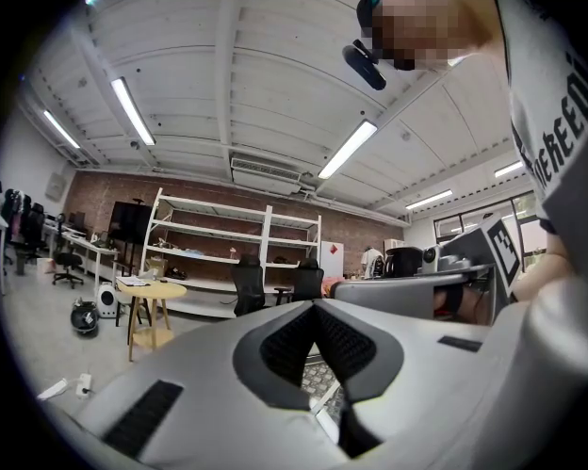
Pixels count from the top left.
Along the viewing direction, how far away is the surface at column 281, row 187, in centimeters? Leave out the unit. 272.4
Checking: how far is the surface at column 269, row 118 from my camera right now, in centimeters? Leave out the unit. 150.5
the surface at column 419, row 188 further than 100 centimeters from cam Yes
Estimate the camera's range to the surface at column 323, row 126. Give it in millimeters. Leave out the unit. 1557
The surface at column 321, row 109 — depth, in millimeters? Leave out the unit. 1314
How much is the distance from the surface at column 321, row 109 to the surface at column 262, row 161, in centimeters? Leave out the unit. 133.6
